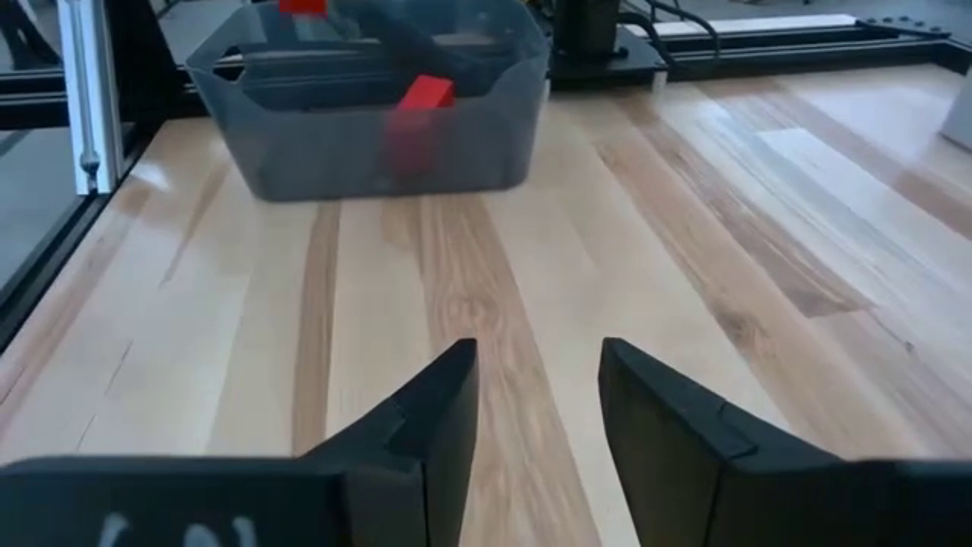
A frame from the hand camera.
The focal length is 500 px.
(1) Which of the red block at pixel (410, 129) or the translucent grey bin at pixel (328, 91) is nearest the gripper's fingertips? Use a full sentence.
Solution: The hand is nearer to either the red block at pixel (410, 129) or the translucent grey bin, and that one is the red block.
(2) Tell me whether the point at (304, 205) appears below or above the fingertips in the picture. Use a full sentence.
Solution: In the picture, the point at (304, 205) is above the fingertips.
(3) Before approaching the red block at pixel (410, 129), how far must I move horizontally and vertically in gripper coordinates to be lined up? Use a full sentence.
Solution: To center the red block at pixel (410, 129) on the tool axis, the gripper moves 57 mm to the left and 36 mm up.
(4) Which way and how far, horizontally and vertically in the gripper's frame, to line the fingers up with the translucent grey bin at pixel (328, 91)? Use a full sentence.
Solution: To center the translucent grey bin at pixel (328, 91) on the tool axis, the gripper moves 142 mm to the left and 56 mm up.
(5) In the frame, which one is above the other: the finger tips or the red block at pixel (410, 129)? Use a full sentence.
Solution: In the frame, the red block at pixel (410, 129) is above the finger tips.
